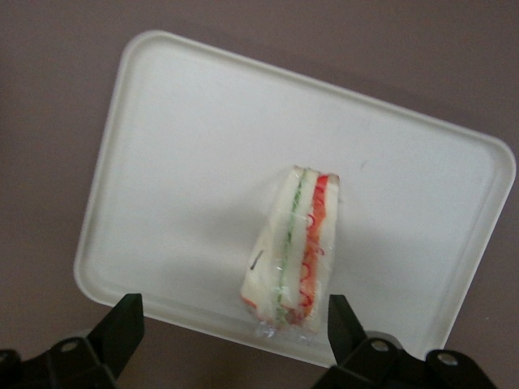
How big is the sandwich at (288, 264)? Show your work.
Actual span ~ 13.9 cm
Edge pixels: (275, 327), (310, 170)
Apparent span = sqrt((310 - 275)**2 + (327 - 170)**2) = 161 px
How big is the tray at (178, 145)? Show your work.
Actual span ~ 38.6 cm
Edge pixels: (98, 156), (472, 276)
Apparent span = sqrt((472 - 98)**2 + (276 - 156)**2) = 393 px
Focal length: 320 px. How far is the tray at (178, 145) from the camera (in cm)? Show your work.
Distance from the camera = focal length * actual span / apparent span = 320 * 38.6 / 393 = 31.4 cm
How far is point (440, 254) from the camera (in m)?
0.31
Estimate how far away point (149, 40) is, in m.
0.28
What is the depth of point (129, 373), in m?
0.33
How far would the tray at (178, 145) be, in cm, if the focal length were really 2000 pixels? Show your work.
Distance from the camera = focal length * actual span / apparent span = 2000 * 38.6 / 393 = 196.4 cm
